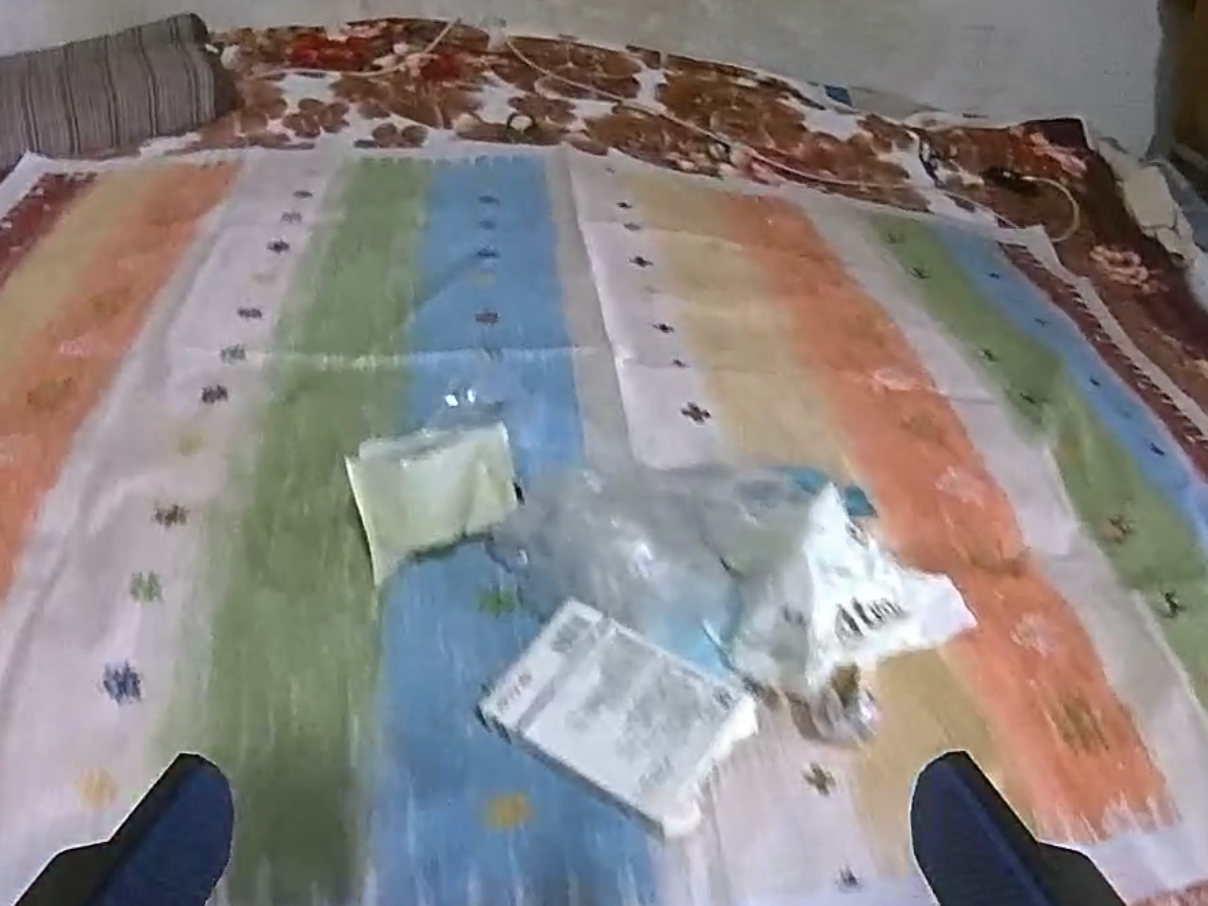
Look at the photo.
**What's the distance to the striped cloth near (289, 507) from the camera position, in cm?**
roughly 46.2cm

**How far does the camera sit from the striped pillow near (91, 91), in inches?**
roughly 33.6in

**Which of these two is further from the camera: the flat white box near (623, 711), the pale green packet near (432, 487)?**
the pale green packet

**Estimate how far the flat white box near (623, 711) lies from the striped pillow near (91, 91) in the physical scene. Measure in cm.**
roughly 105.1cm

